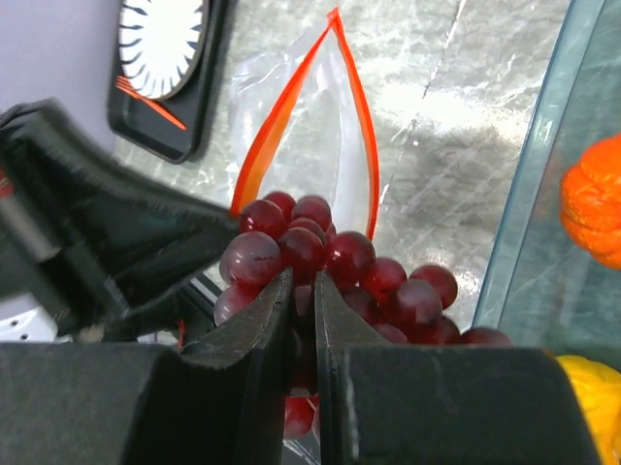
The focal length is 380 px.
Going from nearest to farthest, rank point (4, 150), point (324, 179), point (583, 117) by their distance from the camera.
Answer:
point (4, 150), point (583, 117), point (324, 179)

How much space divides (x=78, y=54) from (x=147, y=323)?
1.386 ft

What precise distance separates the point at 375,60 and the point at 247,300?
281 mm

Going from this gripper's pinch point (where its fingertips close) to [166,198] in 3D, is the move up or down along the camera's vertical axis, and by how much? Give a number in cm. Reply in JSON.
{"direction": "up", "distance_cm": 3.5}

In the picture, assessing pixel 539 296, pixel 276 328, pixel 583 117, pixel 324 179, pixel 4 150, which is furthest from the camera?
pixel 324 179

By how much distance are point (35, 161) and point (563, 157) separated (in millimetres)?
301

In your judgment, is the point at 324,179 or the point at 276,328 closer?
the point at 276,328

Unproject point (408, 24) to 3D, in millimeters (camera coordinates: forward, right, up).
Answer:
(320, 77, 174)

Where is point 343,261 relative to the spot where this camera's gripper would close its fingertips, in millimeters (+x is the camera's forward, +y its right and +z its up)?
(-5, 15, 7)

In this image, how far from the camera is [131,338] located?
0.453m

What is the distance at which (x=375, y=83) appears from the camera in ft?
1.120

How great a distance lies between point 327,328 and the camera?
87 millimetres

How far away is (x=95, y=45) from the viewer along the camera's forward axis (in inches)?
23.02

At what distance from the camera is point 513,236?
0.791ft

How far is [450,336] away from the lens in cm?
13.2

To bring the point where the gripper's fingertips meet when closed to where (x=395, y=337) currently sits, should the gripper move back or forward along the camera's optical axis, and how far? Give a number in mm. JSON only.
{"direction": "back", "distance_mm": 24}

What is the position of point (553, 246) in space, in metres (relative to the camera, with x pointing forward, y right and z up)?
(0.265, 0.165, -0.011)

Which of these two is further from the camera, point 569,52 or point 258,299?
point 569,52

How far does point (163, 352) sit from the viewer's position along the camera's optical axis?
0.034 meters

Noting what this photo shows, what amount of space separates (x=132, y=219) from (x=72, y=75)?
54.3 cm

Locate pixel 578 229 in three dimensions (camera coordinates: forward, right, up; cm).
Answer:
(20.7, 14.3, 0.1)

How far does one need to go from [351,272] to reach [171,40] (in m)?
0.508

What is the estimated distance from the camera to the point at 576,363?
0.230 metres

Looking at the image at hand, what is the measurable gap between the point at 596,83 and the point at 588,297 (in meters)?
0.141

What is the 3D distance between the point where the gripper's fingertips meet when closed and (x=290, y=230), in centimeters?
2.0

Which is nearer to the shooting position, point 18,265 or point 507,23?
point 18,265

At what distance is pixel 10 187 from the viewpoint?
141mm
